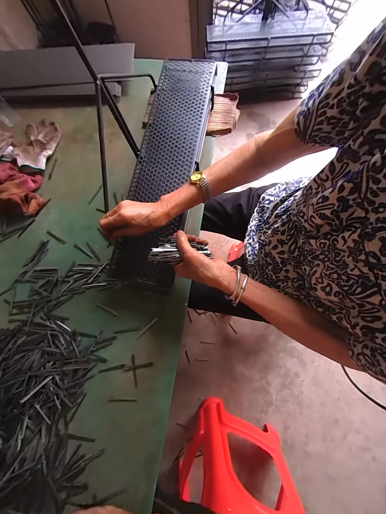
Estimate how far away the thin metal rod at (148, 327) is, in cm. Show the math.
Opposite edges: (136, 338), (157, 317)
Real size ≈ 7.1 cm
Size in the image = sqrt((157 - 136)^2 + (338 - 317)^2) = 30 px
Focal length ≈ 180 px
Distance from the camera = focal length * real size / size in the image = 180 * 7.1 / 30 = 42.6 cm
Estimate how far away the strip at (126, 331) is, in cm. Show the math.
Opposite edges: (113, 332), (140, 328)
Real size ≈ 6.4 cm
Size in the image = sqrt((140 - 113)^2 + (332 - 328)^2) = 27 px
Distance from the camera = focal length * real size / size in the image = 180 * 6.4 / 27 = 42.7 cm
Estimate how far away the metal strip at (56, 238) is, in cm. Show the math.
Opposite edges: (46, 231), (65, 243)
Real size ≈ 6.3 cm
Size in the image = sqrt((65 - 46)^2 + (243 - 231)^2) = 22 px
Distance from the camera = focal length * real size / size in the image = 180 * 6.3 / 22 = 51.5 cm
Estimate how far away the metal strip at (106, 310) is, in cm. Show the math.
Opposite edges: (95, 303), (118, 316)
Real size ≈ 6.3 cm
Size in the image = sqrt((118 - 95)^2 + (316 - 303)^2) = 26 px
Distance from the camera = focal length * real size / size in the image = 180 * 6.3 / 26 = 43.6 cm
